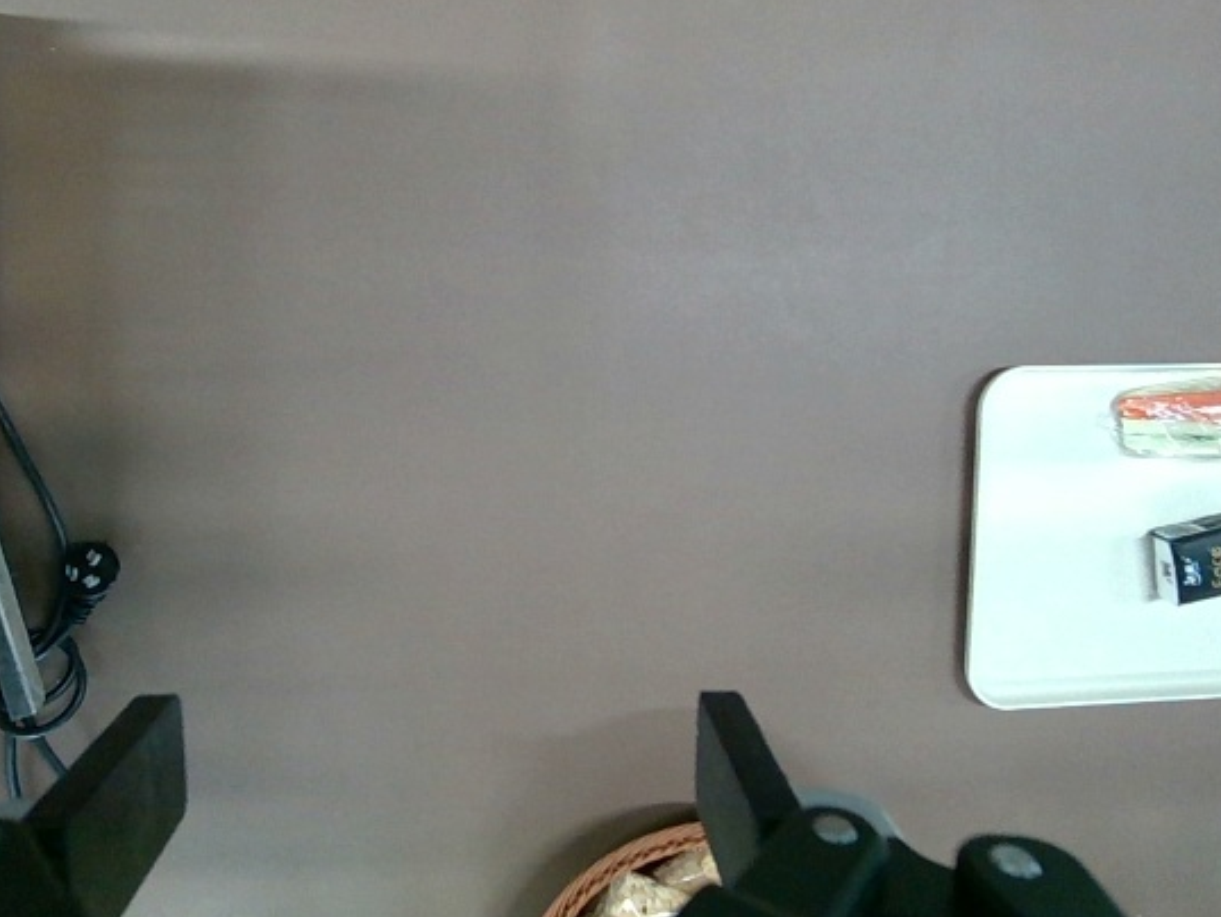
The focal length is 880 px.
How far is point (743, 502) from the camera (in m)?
0.63
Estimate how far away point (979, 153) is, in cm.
61.5
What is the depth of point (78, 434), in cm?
57.1
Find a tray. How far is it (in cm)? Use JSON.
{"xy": [1070, 629], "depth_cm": 66.1}
